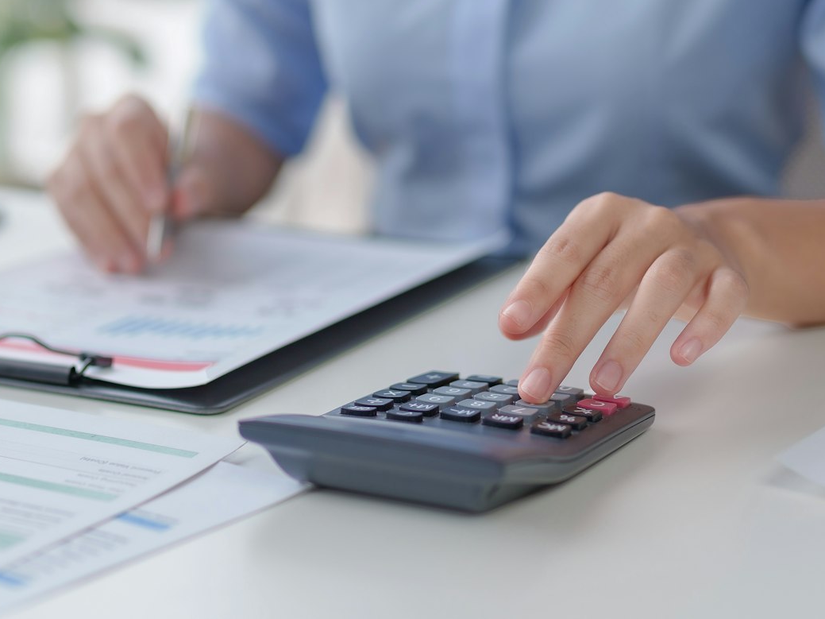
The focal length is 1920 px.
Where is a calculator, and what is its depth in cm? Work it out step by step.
Position in the image: (449, 438)
Opposite edges: (246, 438), (649, 425)
Size in the image = √((649 − 246)² + (438 − 425)²) = 403 px
Physical size ≈ 15.3 cm
Depth = focal length × physical size / size in the image = 1920 × 15.3 / 403 = 72.9 cm
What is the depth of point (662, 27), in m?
1.172
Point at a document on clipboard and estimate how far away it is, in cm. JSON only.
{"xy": [156, 307], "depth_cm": 96.0}
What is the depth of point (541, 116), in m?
1.224
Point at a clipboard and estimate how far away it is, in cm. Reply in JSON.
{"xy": [238, 377], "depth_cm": 85.6}
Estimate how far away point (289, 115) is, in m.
1.406
